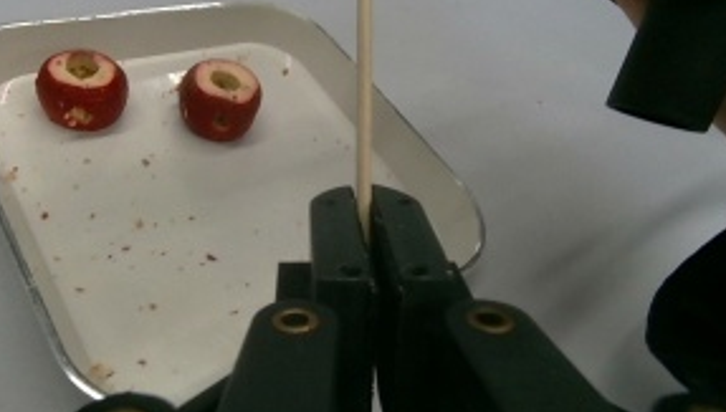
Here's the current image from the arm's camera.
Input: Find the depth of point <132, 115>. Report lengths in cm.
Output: Close to 19.3 cm.
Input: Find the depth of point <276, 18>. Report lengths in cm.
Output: Close to 24.6 cm.
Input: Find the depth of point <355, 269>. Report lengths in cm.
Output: Close to 7.9 cm.
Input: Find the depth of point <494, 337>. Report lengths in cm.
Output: Close to 6.7 cm.
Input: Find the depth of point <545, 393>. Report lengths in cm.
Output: Close to 5.9 cm.
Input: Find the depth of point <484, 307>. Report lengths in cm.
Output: Close to 7.3 cm.
